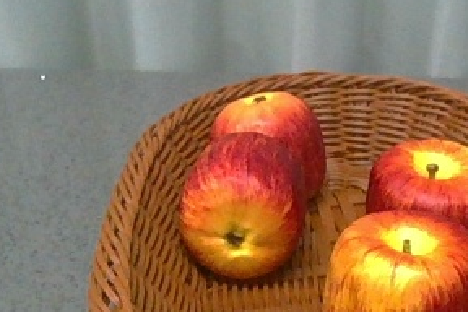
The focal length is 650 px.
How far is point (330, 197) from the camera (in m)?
0.416
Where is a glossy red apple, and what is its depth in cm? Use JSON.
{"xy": [277, 114], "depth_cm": 37.0}
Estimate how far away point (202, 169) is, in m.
0.318
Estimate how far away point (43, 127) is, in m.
0.535
